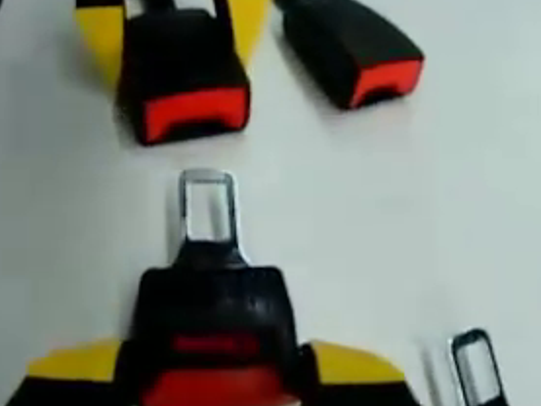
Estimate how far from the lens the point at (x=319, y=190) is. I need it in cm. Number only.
17.5
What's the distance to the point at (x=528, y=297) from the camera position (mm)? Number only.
164
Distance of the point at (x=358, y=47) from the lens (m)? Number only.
0.185
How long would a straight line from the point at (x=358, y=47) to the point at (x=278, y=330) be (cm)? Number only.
13.5
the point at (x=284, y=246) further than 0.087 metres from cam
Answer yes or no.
Yes
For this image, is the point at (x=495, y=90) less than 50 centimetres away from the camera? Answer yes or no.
Yes
